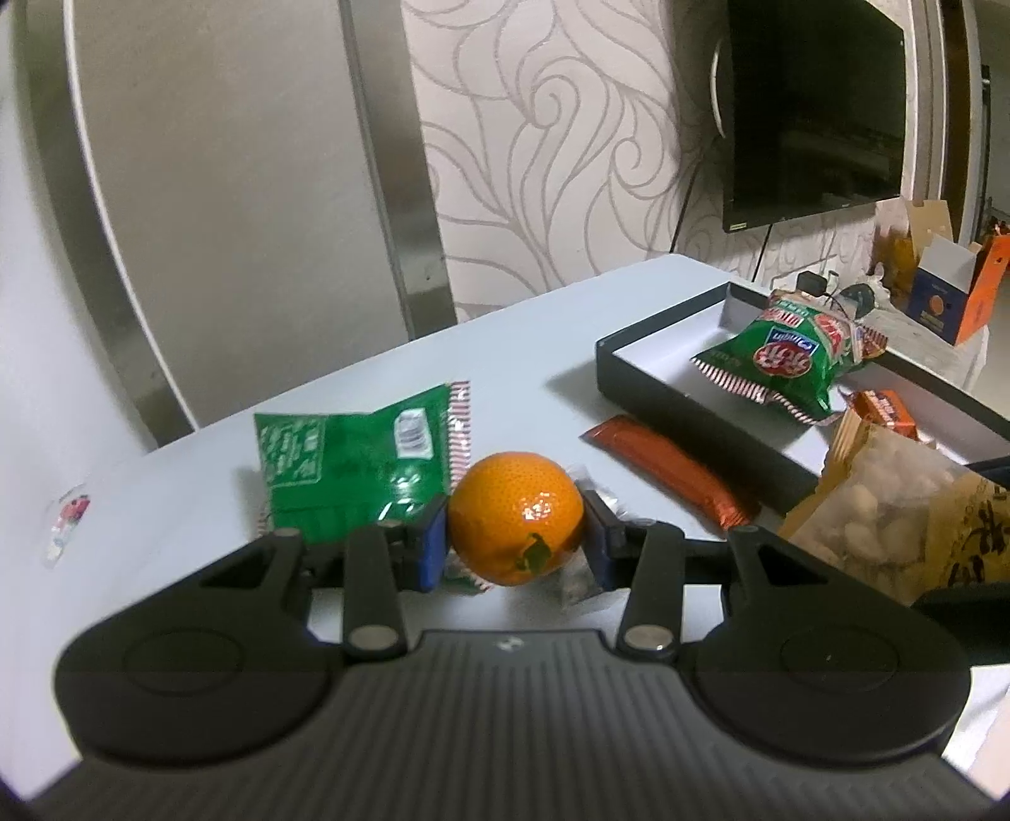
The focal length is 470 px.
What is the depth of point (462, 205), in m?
0.531
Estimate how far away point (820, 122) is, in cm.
63.3
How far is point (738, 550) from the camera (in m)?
0.084
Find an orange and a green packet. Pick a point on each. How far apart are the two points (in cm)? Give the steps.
Orange: at (513, 508), depth: about 12.3 cm
Green packet: at (338, 474), depth: about 20.8 cm
Gap across the image: about 8.2 cm
Depth gap = 20.8 - 12.3 = 8.5 cm
Total distance = sqrt(gap across the image^2 + depth gap^2) = sqrt(8.2^2 + 8.5^2) = 11.8 cm
